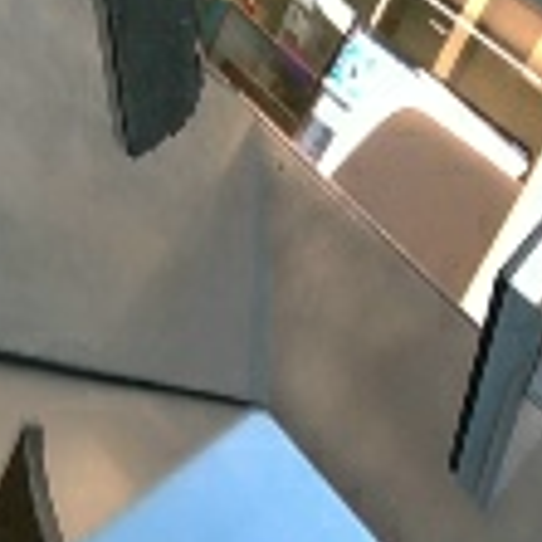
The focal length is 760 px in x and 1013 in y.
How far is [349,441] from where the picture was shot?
60.5 cm

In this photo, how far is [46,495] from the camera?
20.0 cm

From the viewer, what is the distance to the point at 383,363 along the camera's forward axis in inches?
24.08

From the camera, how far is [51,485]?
345 mm

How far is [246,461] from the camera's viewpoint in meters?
0.200

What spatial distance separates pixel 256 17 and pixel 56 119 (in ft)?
13.878

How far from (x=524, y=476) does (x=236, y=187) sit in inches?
11.30

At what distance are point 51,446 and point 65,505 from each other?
37 millimetres

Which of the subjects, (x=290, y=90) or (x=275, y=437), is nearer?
(x=275, y=437)

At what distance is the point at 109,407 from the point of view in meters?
0.444

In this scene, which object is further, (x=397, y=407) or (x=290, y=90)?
(x=290, y=90)

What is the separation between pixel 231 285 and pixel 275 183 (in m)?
0.109

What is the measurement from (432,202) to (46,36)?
0.900 metres

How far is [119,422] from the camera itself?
0.437m

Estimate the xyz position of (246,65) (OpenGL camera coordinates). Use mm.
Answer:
(-134, 825, -4305)

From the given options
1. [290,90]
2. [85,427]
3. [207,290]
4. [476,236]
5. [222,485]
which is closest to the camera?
[222,485]

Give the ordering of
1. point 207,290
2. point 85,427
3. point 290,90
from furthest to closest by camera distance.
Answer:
point 290,90 > point 207,290 > point 85,427

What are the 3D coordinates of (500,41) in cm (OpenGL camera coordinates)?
(116.9, 86.5, -402.7)

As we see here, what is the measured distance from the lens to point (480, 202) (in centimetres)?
125.0

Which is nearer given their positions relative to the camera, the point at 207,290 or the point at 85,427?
the point at 85,427

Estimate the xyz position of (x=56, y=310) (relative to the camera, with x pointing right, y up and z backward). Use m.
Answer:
(-0.123, -0.017, -0.436)

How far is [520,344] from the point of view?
0.366ft

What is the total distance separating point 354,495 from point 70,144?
29.2 cm
